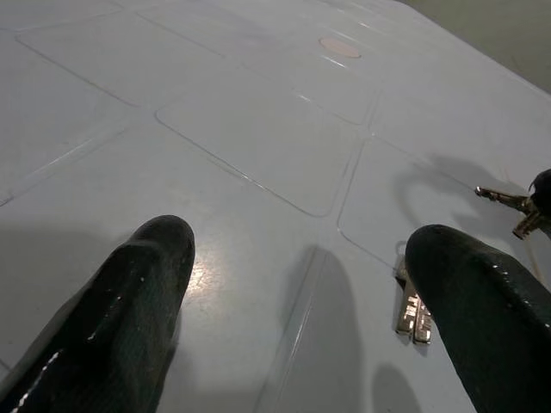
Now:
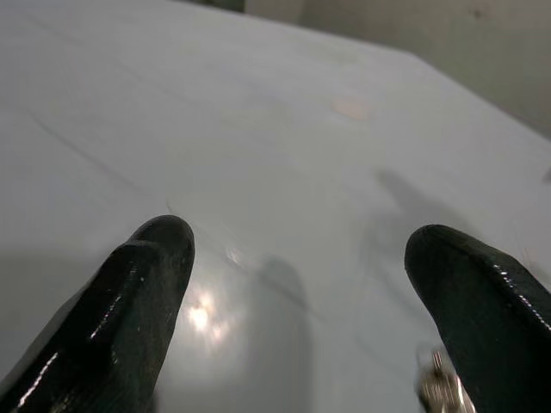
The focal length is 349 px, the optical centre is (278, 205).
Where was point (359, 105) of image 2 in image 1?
[350, 44]
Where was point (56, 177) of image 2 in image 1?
[41, 85]
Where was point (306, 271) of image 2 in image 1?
[296, 177]
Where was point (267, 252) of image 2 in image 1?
[257, 159]
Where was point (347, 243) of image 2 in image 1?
[336, 157]
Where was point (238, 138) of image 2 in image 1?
[226, 65]
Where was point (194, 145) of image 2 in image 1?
[182, 68]
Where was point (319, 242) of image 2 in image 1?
[309, 154]
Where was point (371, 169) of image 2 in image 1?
[361, 99]
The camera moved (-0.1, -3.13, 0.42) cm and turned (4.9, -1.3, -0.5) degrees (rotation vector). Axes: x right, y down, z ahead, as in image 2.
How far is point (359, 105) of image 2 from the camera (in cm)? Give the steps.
Match in image 1: (350, 44)
Lens distortion: small
Without the rotation = (350, 44) rotated by (-4.9, 1.3, 0.5) degrees = (357, 79)
Disparity in y = 79 - 105 = -26 px
Pixels from centre = 79 - 205 = -126 px
Depth = (focal length * move down - pixels from centre * move ahead) / disparity = (349 * (-3.13) - (-126) * 0.42) / (-26) = (-1092.37 - (-52.92)) / (-26) = -1039.45 / (-26) = 40.0 cm
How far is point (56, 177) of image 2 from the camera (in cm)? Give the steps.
Match in image 1: (41, 85)
Lens distortion: small
Without the rotation = (41, 85) rotated by (-4.9, 1.3, 0.5) degrees = (59, 117)
Disparity in y = 117 - 177 = -60 px
Pixels from centre = 117 - 205 = -88 px
Depth = (focal length * move down - pixels from centre * move ahead) / disparity = (349 * (-3.13) - (-88) * 0.42) / (-60) = (-1092.37 - (-36.96)) / (-60) = -1055.41 / (-60) = 17.6 cm
